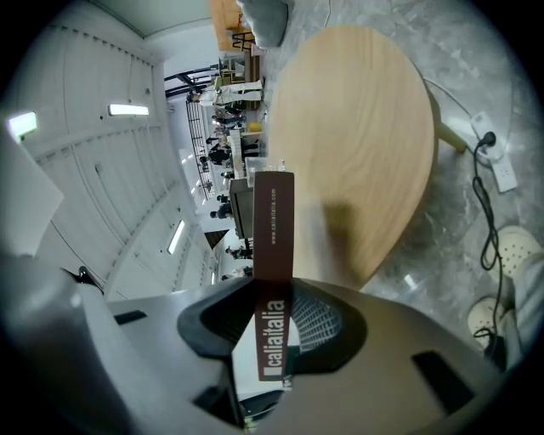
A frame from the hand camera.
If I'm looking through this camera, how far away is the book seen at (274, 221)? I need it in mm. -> The depth is 100 mm.
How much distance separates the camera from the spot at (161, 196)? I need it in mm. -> Roughly 2538 mm from the viewpoint.
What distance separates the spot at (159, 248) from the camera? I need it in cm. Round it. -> Close to 223 cm.
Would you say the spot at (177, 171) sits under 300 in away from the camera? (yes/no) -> yes
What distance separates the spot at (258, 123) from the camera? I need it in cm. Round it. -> Depth: 237 cm.
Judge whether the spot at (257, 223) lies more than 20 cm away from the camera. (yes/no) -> no
